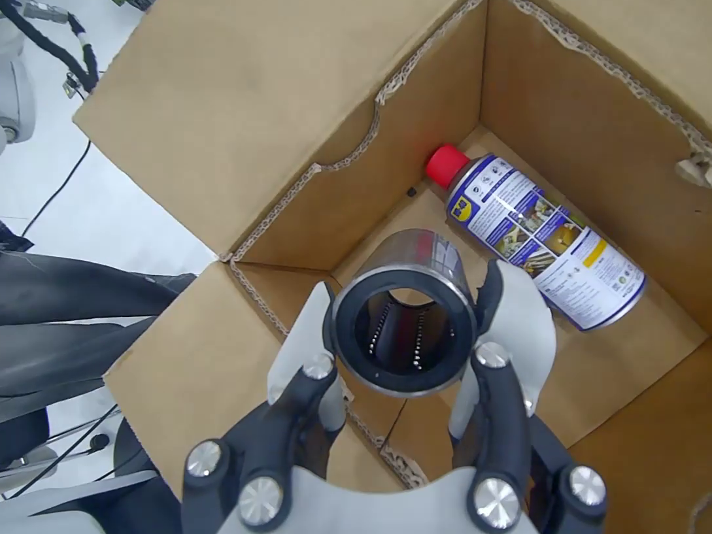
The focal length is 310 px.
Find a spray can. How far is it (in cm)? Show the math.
Pixel: (578, 273)
Edge pixels: (434, 154), (626, 312)
Apparent size = √((626 - 434)² + (312 - 154)²) = 249 px
Real size ≈ 19.9 cm
Distance from the camera = focal length · real size / apparent size = 310 · 19.9 / 249 = 24.8 cm
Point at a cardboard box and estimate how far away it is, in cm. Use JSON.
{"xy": [280, 100], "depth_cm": 17.1}
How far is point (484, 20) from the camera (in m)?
0.179
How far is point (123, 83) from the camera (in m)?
0.166
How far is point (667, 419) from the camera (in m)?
0.227
